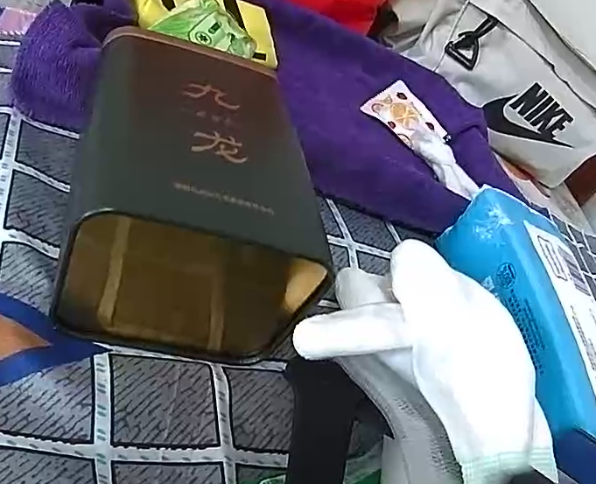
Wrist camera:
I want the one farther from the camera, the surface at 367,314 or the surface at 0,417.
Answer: The surface at 367,314.
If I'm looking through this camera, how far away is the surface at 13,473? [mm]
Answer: Depth: 125mm.
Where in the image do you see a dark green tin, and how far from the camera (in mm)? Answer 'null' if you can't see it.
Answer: 196,186, 153mm
